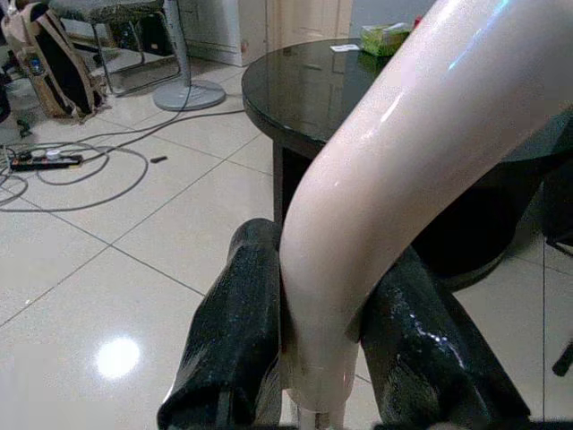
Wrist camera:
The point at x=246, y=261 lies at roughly 69 millimeters from the camera.
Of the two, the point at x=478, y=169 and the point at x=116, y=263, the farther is the point at x=116, y=263.
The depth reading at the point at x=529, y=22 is 66 millimeters.
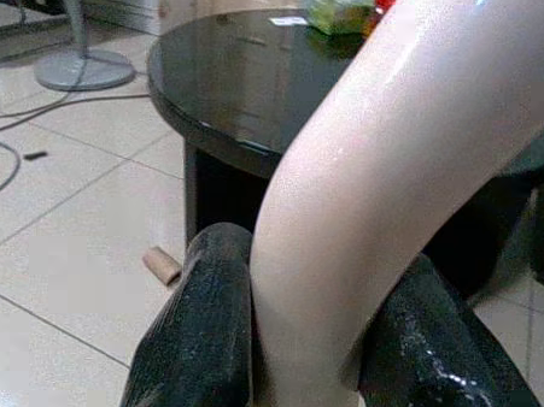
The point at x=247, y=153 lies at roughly 644 millimeters from the camera.
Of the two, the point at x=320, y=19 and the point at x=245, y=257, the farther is the point at x=320, y=19.
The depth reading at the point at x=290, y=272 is 65 millimeters.
